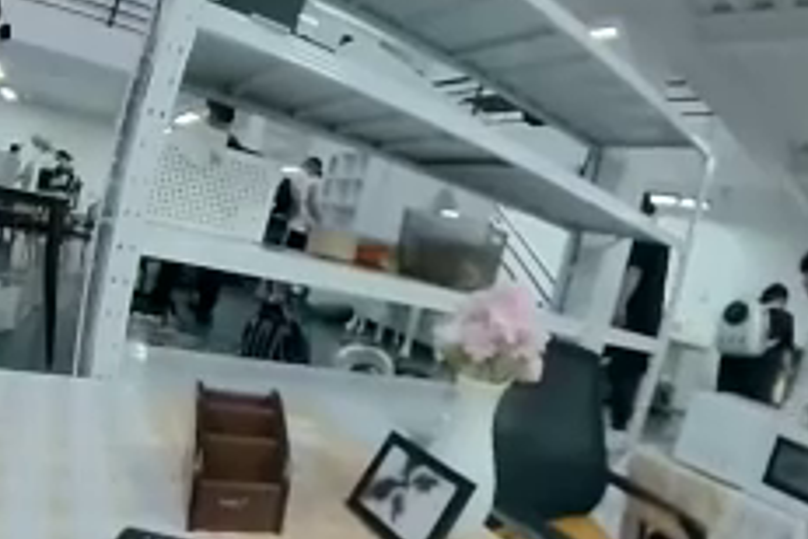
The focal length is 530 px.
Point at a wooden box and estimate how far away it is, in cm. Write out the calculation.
Location: (243, 463)
Opposite edges: (195, 458), (289, 466)
Apparent size = √((289 − 195)² + (466 − 458)²) = 94 px
True size ≈ 10.2 cm
Distance = focal length × true size / apparent size = 530 × 10.2 / 94 = 57.5 cm
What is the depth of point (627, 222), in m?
1.749
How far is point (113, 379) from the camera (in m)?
0.884
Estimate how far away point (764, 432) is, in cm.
148.2
